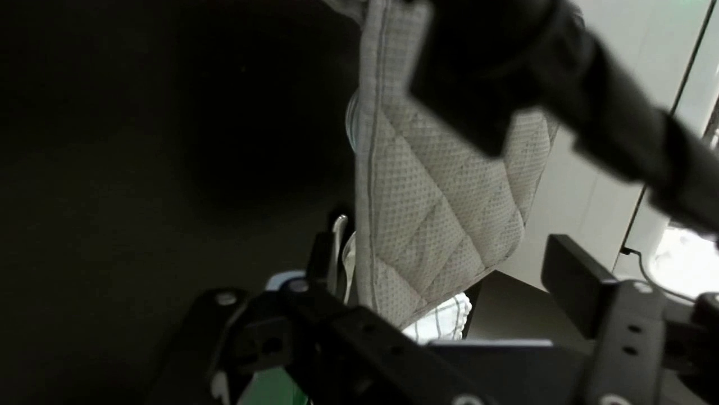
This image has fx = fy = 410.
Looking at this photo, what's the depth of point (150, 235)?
23.8 cm
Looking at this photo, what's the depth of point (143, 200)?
22.8 cm
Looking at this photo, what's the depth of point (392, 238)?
22.2 cm
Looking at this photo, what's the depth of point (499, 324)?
70.0 cm
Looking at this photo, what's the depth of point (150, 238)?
23.8 cm
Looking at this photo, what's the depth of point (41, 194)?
19.4 cm
